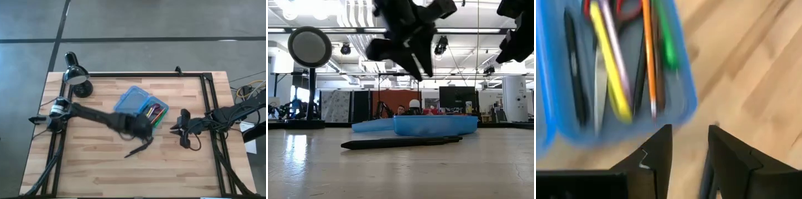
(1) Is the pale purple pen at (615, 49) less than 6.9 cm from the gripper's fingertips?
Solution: No.
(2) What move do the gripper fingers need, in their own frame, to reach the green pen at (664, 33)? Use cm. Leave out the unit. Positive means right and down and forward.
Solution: (-2.3, -5.9, 13.9)
